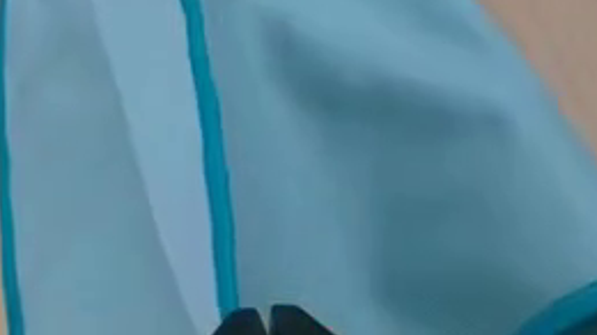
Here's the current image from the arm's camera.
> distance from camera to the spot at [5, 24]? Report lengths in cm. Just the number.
36.4
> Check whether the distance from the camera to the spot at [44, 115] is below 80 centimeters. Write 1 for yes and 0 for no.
1
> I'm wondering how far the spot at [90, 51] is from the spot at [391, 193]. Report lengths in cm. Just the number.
17.1
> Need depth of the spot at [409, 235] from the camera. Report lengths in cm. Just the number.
21.1
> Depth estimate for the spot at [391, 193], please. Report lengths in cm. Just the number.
21.9
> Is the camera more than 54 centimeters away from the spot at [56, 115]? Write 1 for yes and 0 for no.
0
